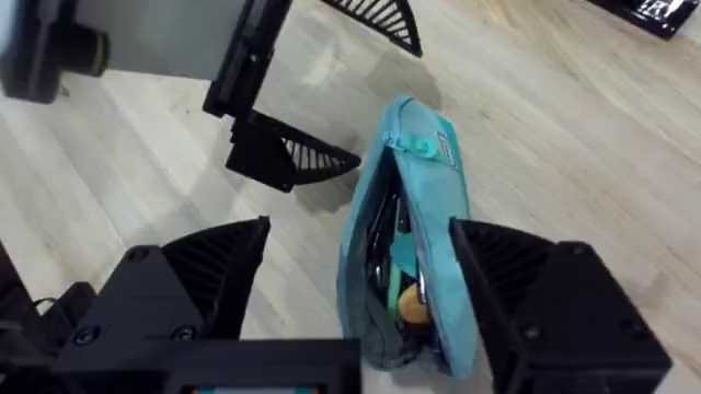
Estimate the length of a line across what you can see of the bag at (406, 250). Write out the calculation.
Real span ≈ 22.9 cm
Endpoints: (406, 97), (406, 363)
Span in the image = 363 - 97 = 266 px
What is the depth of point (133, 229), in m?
0.459
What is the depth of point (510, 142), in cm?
38.2
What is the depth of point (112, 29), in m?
0.179
